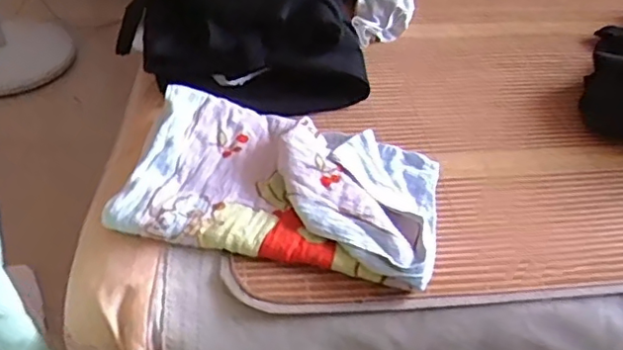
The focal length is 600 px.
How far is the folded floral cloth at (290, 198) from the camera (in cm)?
61.7
